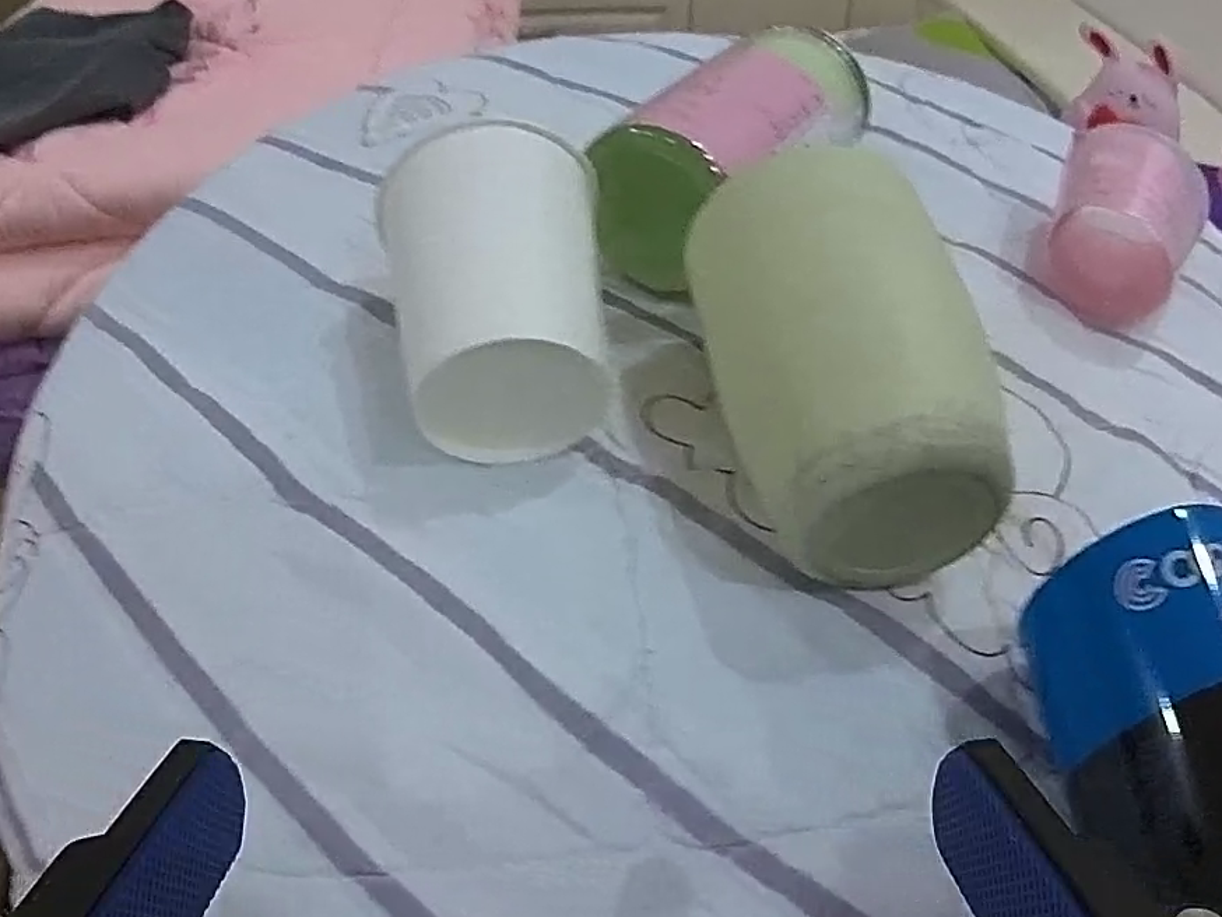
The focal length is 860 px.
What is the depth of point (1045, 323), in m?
0.284
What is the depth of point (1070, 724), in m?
0.157
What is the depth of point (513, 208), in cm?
22.7
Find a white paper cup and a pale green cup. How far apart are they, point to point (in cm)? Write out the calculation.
White paper cup: pixel (488, 211), depth ≈ 22.5 cm
Pale green cup: pixel (853, 368), depth ≈ 18.2 cm
Difference in the image plane ≈ 9.8 cm
Depth difference = 22.5 − 18.2 = 4.3 cm
Total distance = √(difference in the image plane² + depth difference²) = √(9.8² + 4.3²) = 10.7 cm
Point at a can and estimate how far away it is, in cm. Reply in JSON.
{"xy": [776, 91], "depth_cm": 27.6}
